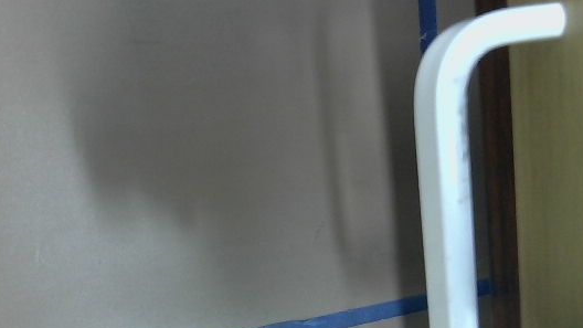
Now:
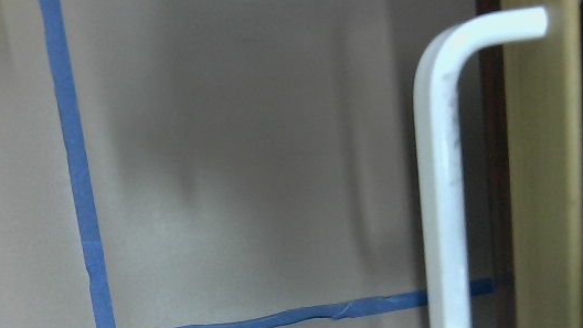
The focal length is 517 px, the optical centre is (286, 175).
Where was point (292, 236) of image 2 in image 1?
[197, 259]
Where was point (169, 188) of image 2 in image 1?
[54, 207]
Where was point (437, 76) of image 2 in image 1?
moved
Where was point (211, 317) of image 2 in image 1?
out of view
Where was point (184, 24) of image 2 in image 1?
[68, 24]
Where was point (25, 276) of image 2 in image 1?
out of view
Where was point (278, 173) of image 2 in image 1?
[180, 190]
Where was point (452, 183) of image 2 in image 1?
moved
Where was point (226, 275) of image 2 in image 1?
[123, 303]
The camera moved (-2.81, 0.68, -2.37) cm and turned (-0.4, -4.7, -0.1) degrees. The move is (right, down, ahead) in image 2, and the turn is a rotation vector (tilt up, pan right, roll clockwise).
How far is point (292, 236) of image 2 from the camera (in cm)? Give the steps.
Same point in image 1: (197, 259)
Lens distortion: small
Without the rotation = (197, 259) rotated by (0.4, 4.7, 0.1) degrees = (240, 254)
Parallax in x = 240 - 292 = -52 px
Pixels from centre = 240 - 286 = -46 px
Depth = (focal length * move right - pixels from centre * move ahead) / parallax = (517 * (-2.81) - (-46) * (-2.37)) / (-52) = (-1452.77 - 109.02) / (-52) = -1561.79 / (-52) = 30.0 cm
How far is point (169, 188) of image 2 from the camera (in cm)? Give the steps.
Same point in image 1: (54, 207)
Lens distortion: small
Without the rotation = (54, 207) rotated by (0.4, 4.7, 0.1) degrees = (103, 202)
Parallax in x = 103 - 169 = -66 px
Pixels from centre = 103 - 286 = -183 px
Depth = (focal length * move right - pixels from centre * move ahead) / parallax = (517 * (-2.81) - (-183) * (-2.37)) / (-66) = (-1452.77 - 433.71) / (-66) = -1886.48 / (-66) = 28.6 cm
